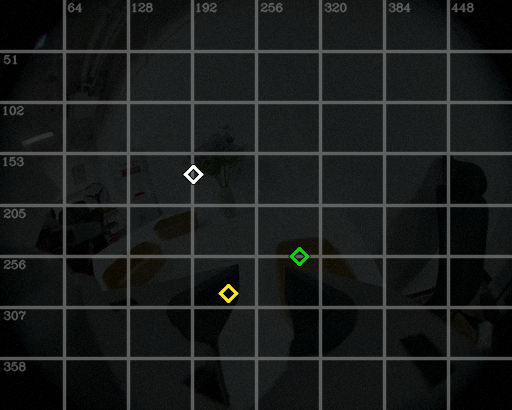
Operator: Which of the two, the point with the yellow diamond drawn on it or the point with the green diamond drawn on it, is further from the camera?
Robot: The point with the green diamond drawn on it
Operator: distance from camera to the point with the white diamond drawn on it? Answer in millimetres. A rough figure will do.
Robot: 625mm
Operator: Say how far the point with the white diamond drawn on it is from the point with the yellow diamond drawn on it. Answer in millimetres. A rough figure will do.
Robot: 683mm
